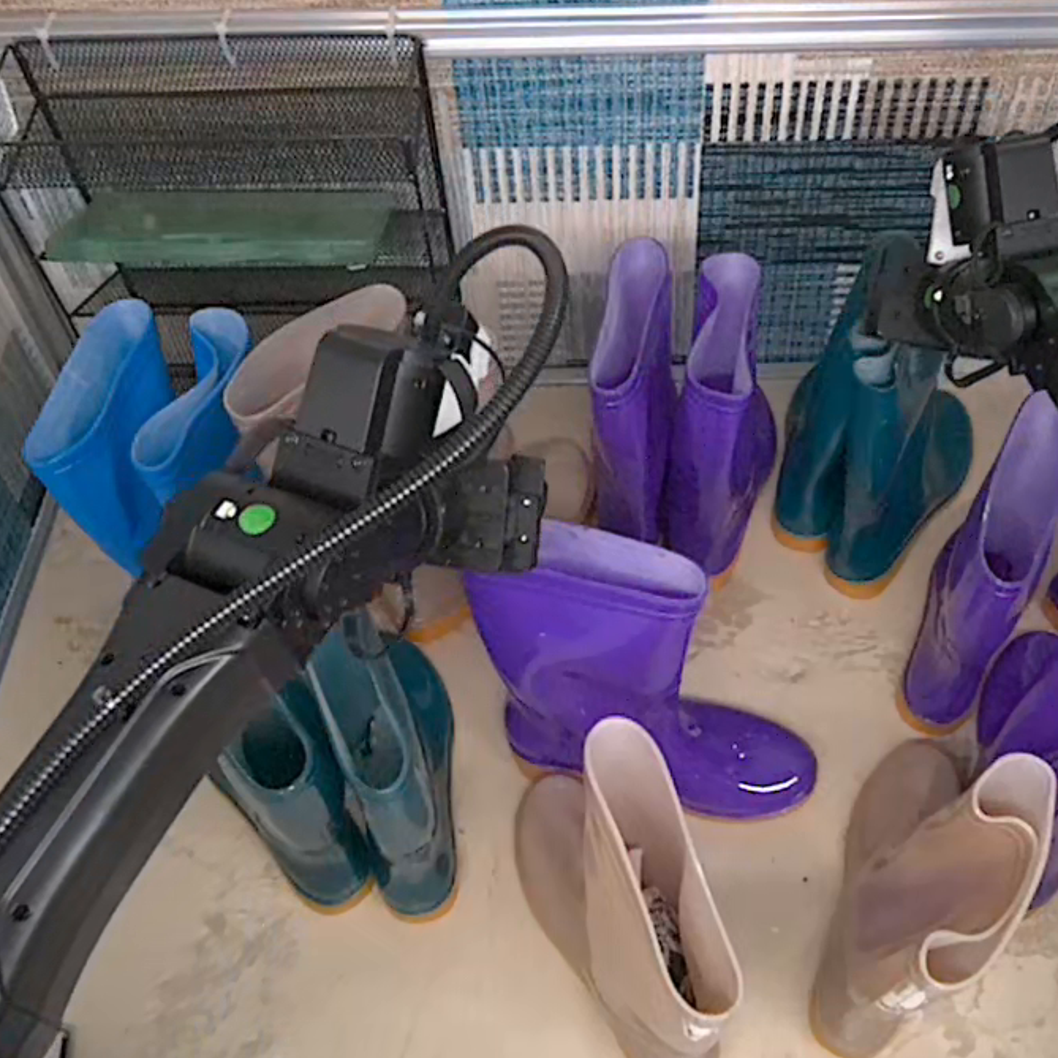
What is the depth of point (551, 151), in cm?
107.4
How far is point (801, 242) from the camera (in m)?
1.165
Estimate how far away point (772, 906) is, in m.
0.915
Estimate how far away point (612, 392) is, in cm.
86.1
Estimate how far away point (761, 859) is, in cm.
91.5
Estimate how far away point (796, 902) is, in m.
0.909
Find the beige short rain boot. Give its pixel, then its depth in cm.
(609, 842), 63.9 cm
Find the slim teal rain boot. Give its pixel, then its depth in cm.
(293, 788), 66.3 cm
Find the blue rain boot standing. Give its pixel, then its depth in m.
(103, 397), 0.844 m
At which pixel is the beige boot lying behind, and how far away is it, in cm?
(974, 848), 65.3 cm
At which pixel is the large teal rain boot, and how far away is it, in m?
(400, 780), 0.663 m
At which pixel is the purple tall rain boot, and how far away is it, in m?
(633, 396), 0.864 m
